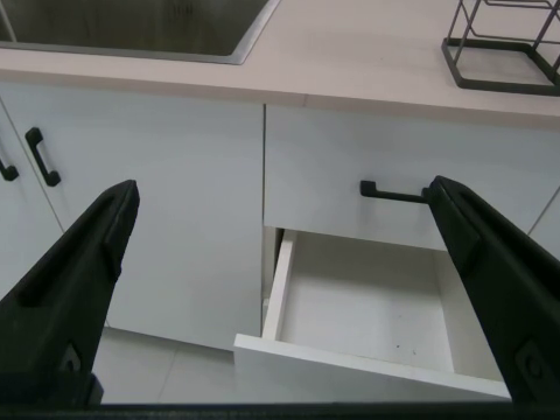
The photo places the surface at (328, 268) at a depth of 759 millimetres.
Out of the surface at (273, 343) and the surface at (32, 137), the one further from the camera is the surface at (32, 137).
Measured point to point, the surface at (13, 84) and the surface at (128, 116) are 167 millimetres apart.
The estimated depth of the surface at (13, 84) from the camera is 503 millimetres.
The camera is separated from the surface at (447, 99) by 439 millimetres.
The direct distance between the surface at (503, 165) and the surface at (447, 99) works out to 117 millimetres.
The surface at (503, 165) lies at roughly 480 millimetres from the camera.
The photo places the surface at (128, 116) at a depth of 508 millimetres.
